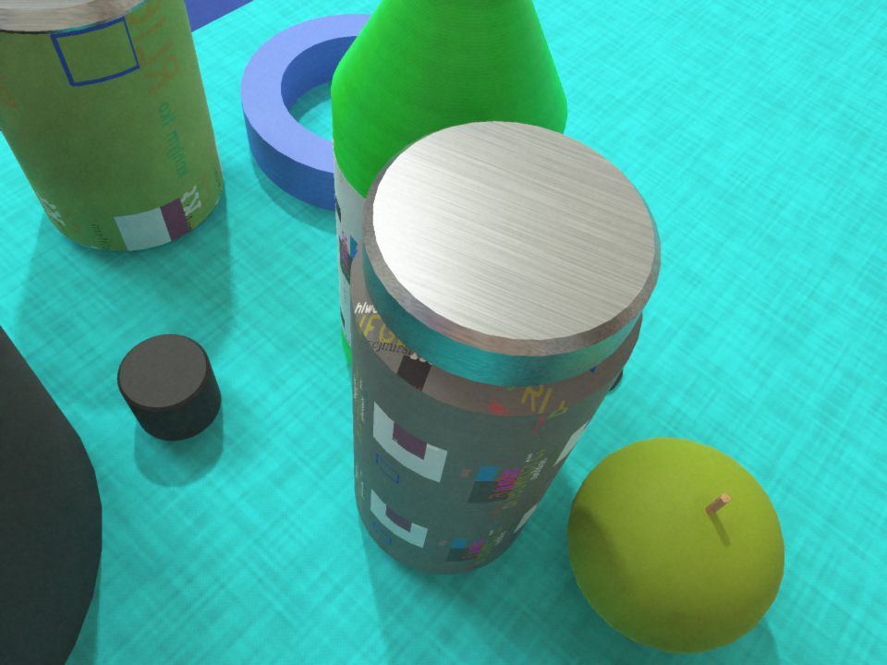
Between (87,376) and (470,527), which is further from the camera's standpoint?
(87,376)

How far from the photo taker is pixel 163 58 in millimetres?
239

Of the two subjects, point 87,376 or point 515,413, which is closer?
point 515,413

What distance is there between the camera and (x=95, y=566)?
22.9 cm

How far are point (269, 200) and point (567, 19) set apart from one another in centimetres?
21.4

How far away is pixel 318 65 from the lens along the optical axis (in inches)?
13.96

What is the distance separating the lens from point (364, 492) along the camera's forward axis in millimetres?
215

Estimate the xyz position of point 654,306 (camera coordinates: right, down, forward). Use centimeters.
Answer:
(9.1, -1.1, 31.0)

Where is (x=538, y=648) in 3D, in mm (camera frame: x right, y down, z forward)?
(30, 102, 232)

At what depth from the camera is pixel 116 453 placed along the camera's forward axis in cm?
25.3

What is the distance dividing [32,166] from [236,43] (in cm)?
15.3

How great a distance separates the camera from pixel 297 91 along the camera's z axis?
353 mm

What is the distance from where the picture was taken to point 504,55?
0.534ft

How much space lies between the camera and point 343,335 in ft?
0.901

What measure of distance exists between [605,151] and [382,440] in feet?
0.794

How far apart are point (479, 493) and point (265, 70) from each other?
24.3cm

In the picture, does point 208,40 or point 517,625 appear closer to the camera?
point 517,625
